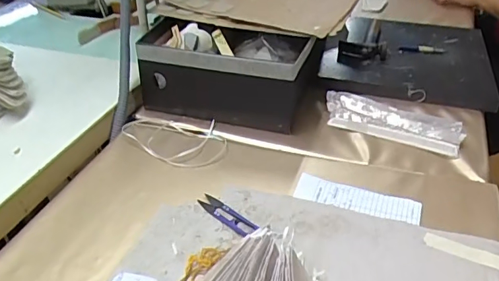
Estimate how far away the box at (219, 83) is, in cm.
73.1
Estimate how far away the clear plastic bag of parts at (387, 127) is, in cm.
70.1
